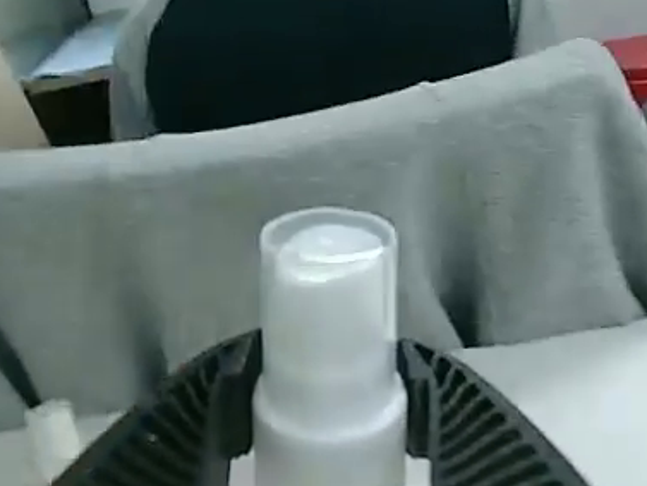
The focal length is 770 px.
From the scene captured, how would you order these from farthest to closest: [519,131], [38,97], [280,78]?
[38,97] > [280,78] > [519,131]

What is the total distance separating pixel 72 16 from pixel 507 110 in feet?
5.711

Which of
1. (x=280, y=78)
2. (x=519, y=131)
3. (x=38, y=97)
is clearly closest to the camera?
(x=519, y=131)

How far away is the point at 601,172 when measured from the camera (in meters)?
0.460

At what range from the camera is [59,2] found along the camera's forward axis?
6.210 ft

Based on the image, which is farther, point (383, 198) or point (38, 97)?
point (38, 97)

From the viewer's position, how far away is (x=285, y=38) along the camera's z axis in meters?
0.724

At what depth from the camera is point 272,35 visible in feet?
2.375

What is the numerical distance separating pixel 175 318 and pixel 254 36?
31.7 centimetres

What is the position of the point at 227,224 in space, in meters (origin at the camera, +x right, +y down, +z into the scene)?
(-0.058, -0.011, 0.474)

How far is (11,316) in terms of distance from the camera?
1.808 ft

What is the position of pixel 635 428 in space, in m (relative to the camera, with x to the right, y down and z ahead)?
(0.183, 0.108, 0.445)

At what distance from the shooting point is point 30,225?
19.46 inches

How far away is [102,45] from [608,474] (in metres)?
1.608

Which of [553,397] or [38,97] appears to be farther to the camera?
[38,97]

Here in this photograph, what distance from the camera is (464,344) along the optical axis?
54.3 cm

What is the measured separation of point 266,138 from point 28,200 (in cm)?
15.3

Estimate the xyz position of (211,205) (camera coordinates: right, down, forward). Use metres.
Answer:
(-0.066, -0.023, 0.465)

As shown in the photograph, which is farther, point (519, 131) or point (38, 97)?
point (38, 97)

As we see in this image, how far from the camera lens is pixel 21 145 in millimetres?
1506

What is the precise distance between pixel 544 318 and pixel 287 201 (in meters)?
0.193

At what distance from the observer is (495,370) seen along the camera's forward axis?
513 millimetres

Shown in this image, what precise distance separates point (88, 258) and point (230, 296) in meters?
0.092
